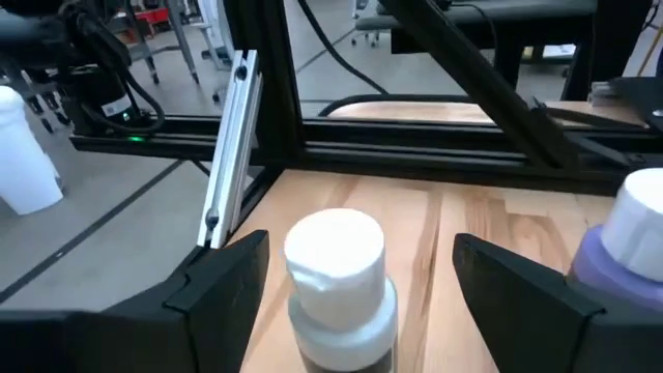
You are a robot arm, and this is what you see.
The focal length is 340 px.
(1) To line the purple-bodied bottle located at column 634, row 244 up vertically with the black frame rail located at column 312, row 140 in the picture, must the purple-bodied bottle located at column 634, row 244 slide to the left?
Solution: yes
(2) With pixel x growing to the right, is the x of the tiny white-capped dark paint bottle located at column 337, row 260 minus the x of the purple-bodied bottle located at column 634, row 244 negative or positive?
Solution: negative
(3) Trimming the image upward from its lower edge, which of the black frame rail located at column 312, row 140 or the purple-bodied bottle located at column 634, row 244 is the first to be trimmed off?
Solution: the purple-bodied bottle
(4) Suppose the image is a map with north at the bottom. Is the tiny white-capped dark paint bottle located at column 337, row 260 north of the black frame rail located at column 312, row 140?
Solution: yes
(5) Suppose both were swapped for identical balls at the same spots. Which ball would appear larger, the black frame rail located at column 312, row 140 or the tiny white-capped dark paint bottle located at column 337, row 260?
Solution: the tiny white-capped dark paint bottle
